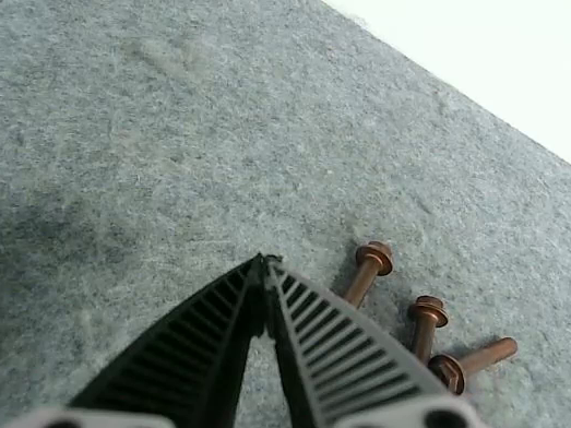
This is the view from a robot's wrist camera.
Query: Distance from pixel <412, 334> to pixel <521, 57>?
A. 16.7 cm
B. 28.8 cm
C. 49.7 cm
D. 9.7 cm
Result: B. 28.8 cm
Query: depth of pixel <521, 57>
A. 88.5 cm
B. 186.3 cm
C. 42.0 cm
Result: C. 42.0 cm
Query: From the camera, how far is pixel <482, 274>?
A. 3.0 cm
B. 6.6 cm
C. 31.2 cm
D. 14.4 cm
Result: C. 31.2 cm
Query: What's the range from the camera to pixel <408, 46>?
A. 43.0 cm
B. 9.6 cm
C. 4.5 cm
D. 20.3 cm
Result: A. 43.0 cm
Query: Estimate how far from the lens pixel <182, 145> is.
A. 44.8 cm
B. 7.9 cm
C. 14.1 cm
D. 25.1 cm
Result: D. 25.1 cm
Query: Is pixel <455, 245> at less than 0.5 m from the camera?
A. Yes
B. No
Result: A. Yes
